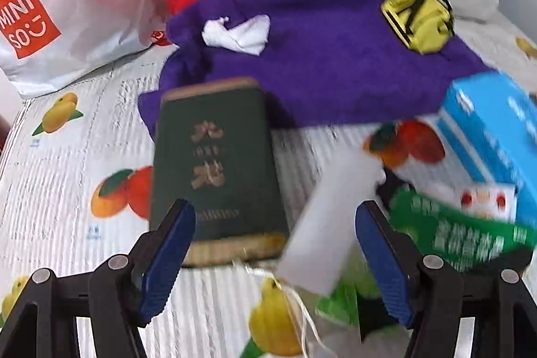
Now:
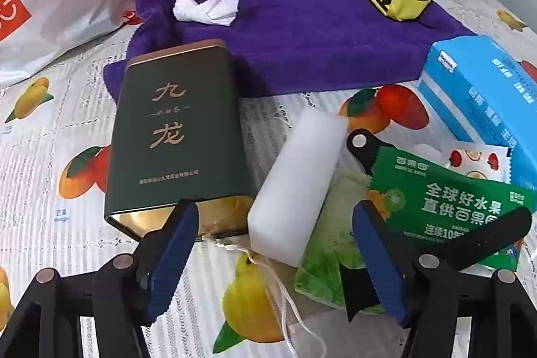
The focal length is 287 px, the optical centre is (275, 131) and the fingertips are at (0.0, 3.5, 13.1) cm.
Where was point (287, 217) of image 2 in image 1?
[312, 249]
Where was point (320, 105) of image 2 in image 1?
[344, 139]
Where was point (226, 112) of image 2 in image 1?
[262, 154]
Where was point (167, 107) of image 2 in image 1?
[206, 146]
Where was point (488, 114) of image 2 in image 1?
[500, 155]
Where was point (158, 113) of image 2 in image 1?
[197, 152]
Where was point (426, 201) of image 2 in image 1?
[436, 237]
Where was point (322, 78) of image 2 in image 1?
[347, 113]
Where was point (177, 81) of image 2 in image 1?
[214, 119]
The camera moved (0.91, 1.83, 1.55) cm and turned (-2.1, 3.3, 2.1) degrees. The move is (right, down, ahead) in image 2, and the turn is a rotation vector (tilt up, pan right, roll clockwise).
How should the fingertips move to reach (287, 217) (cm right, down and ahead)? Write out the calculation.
In image 1: (312, 249)
Lens distortion: too large to triangulate
Depth ~ 11.7 cm
Right of the camera = (x - centre x) * depth / focal length = (287 - 275) * 11.7 / 287 = 0.5 cm
Down from the camera = (y - centre y) * depth / focal length = (217 - 131) * 11.7 / 287 = 3.5 cm
Offset = (right, down, depth) - fingertips = (0.5, 3.5, 11.7) - (0.0, 3.5, 13.1) = (0.5, 0.0, -1.4) cm
Is that point where the fingertips would close? yes
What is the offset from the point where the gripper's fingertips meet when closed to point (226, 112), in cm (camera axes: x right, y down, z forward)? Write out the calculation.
In image 1: (262, 154)
Lens distortion: small
With the camera's turn undone = (262, 154) rotated by (2.1, -3.3, -2.1) degrees = (246, 144)
Disparity in y = 144 - 112 = 32 px
Pixels from centre = 144 - 131 = 13 px
Depth = (focal length * move down - pixels from centre * move ahead) / disparity = (287 * 1.83 - 13 * 1.55) / 32 = (525.21 - 20.15) / 32 = 505.06 / 32 = 15.8 cm
Right of the camera = (x - centre x) * depth / focal length = (226 - 275) * 15.8 / 287 = -2.7 cm
Down from the camera = (y - centre y) * depth / focal length = (112 - 131) * 15.8 / 287 = -1.0 cm
Offset = (right, down, depth) - fingertips = (-2.7, -1.0, 15.8) - (0.0, 3.5, 13.1) = (-2.7, -4.5, 2.7) cm
Is that point where the fingertips would close? no
